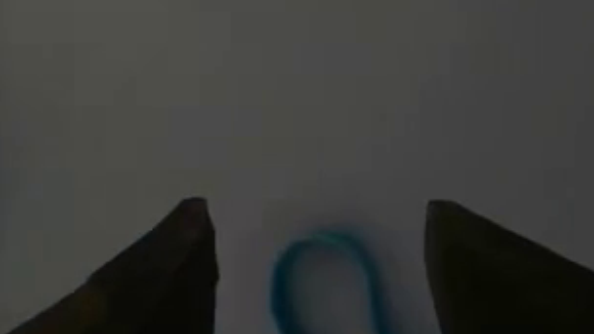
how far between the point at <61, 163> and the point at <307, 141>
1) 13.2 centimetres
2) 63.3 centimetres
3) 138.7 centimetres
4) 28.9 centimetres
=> 1
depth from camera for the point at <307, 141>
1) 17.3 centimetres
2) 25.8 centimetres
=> 2
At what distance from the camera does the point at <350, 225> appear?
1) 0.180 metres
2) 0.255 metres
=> 2
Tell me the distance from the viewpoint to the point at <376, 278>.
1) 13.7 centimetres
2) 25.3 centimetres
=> 2
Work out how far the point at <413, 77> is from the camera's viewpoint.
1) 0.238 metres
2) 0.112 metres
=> 1
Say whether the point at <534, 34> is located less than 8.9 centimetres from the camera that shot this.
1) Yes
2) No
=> 2
